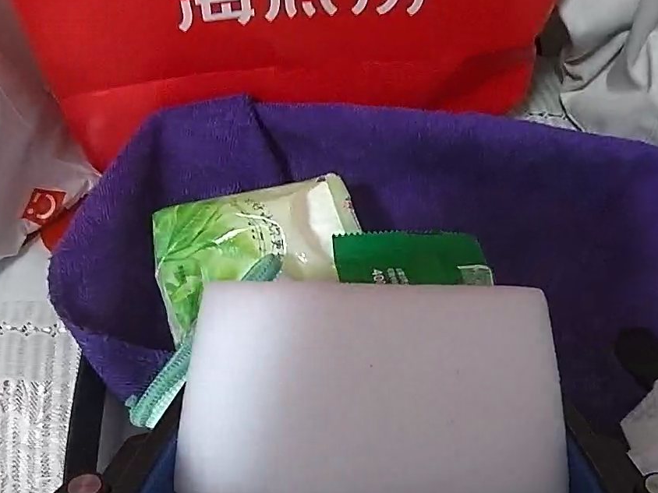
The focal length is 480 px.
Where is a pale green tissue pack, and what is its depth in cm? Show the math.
Pixel: (207, 239)
Edge pixels: (157, 280), (358, 226)
Size in pixels = sqrt((358 - 157)^2 + (280 - 226)^2) = 208 px
Real size: about 7.3 cm
Depth = focal length * real size / size in pixels = 480 * 7.3 / 208 = 16.8 cm
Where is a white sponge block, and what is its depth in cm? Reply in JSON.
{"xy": [324, 397], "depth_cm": 9.2}
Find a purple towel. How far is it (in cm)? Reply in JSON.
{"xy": [597, 222], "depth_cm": 21.9}
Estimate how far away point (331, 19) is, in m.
0.169
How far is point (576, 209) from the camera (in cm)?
21.9
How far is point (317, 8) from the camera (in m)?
0.163
